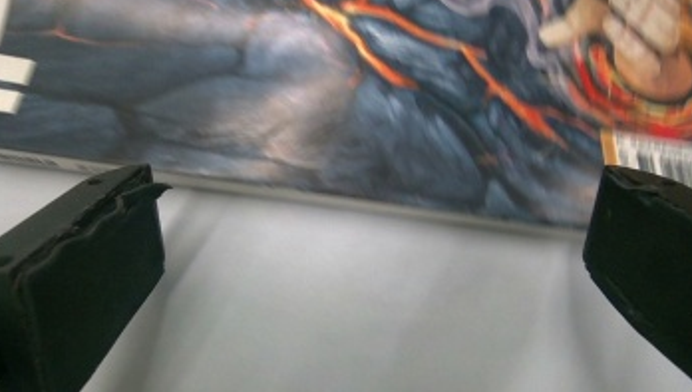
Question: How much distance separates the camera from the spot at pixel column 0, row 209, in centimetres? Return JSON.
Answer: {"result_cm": 10.1}

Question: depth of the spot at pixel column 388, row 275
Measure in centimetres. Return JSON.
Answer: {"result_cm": 11.1}

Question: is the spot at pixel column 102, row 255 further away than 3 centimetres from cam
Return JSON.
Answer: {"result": true}

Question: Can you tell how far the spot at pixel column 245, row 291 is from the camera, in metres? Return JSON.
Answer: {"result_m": 0.105}

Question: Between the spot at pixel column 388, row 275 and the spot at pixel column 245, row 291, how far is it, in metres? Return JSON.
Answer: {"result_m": 0.036}

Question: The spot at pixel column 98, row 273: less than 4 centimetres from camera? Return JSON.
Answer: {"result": false}

